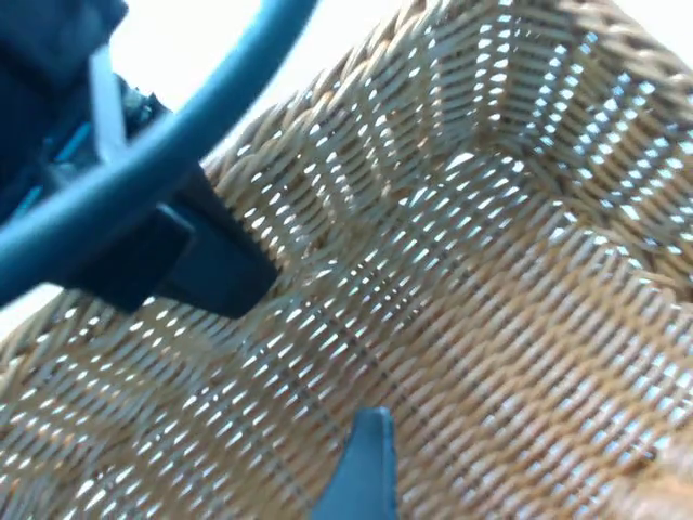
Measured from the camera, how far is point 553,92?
26.0 cm

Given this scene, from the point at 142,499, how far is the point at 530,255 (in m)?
0.196

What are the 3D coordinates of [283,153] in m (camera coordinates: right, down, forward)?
(-0.021, -0.043, 0.224)

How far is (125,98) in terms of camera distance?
179mm

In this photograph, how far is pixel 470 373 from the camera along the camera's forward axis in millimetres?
280

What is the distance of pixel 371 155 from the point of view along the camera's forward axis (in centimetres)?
25.7

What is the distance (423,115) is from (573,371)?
0.403 ft

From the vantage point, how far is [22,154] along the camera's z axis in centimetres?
14.5

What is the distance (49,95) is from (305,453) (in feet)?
0.586

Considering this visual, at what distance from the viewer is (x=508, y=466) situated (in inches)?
10.48

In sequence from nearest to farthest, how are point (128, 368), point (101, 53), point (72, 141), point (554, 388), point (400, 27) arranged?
1. point (72, 141)
2. point (101, 53)
3. point (400, 27)
4. point (128, 368)
5. point (554, 388)

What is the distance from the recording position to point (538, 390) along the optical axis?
0.904 feet

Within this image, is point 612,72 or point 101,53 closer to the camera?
point 101,53

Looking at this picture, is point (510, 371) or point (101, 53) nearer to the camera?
point (101, 53)

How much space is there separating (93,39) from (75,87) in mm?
15

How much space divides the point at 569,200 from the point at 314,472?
0.532ft

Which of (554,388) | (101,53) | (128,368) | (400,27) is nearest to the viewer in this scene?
(101,53)

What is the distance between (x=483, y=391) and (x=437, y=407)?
20mm

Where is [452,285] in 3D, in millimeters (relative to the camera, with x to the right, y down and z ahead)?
(47, 3, 293)

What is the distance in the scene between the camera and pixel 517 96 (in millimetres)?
273

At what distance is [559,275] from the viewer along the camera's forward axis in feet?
0.957

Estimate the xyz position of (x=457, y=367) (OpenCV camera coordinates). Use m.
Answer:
(0.048, 0.038, 0.281)

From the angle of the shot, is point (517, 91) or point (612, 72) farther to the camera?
point (517, 91)
